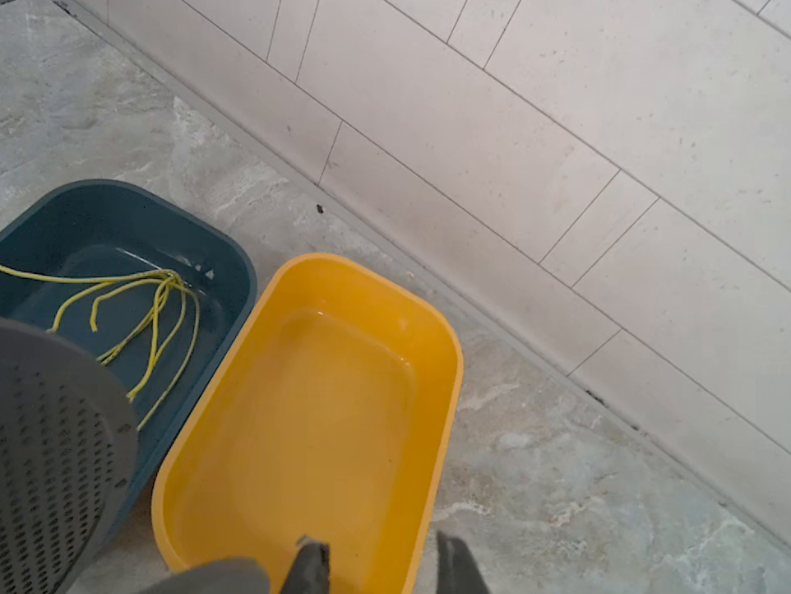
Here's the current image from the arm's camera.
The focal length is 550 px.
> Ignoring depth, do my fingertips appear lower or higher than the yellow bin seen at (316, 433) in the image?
Lower.
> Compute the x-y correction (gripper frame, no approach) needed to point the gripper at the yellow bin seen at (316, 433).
Left: 4.8 centimeters, then down: 22.1 centimeters.
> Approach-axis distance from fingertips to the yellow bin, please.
26.6 centimeters.
